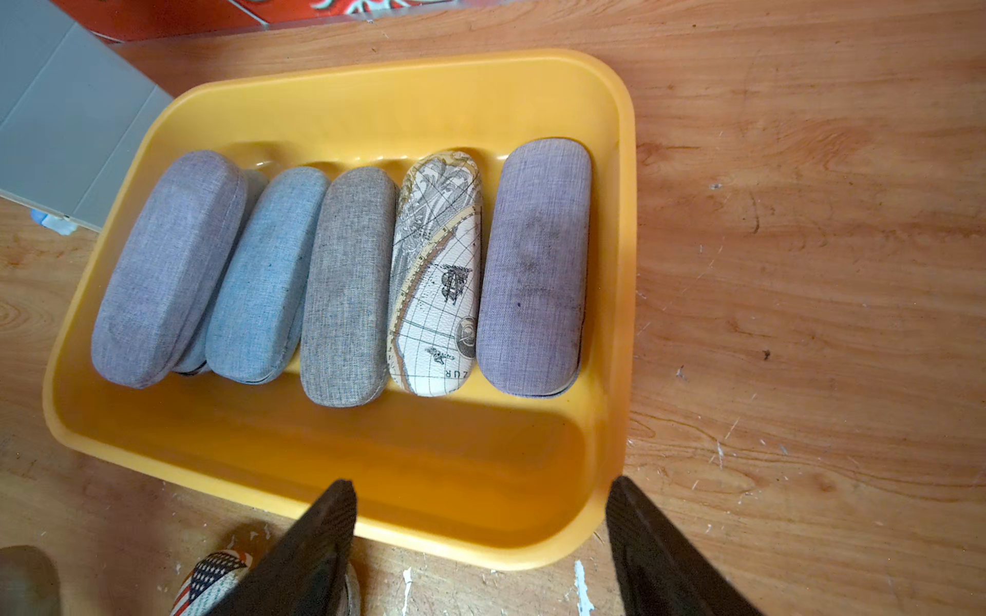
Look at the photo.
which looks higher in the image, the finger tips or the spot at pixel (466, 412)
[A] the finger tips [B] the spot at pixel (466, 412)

B

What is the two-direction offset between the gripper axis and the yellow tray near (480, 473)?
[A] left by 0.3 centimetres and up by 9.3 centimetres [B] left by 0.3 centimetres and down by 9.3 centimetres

B

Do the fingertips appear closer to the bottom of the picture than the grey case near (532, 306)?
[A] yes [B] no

A

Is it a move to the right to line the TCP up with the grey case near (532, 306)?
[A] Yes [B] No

A

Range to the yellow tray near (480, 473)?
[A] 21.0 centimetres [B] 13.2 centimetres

A

